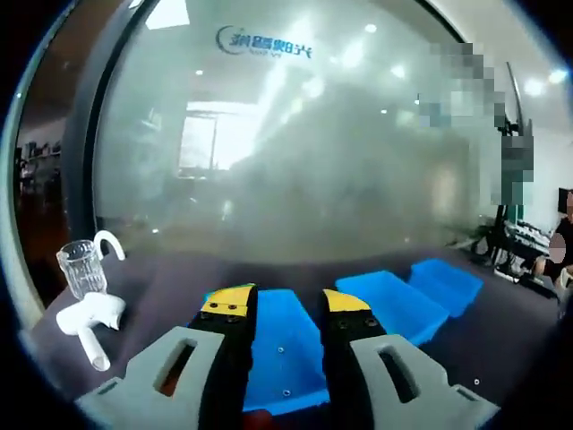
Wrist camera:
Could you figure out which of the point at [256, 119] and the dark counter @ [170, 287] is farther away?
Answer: The point at [256, 119]
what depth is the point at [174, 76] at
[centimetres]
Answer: 28.8 centimetres
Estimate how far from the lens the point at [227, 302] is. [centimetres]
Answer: 8.4 centimetres
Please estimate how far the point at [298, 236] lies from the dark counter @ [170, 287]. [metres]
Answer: 0.308 metres
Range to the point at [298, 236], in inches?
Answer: 18.0 inches
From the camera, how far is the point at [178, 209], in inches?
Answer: 14.3 inches
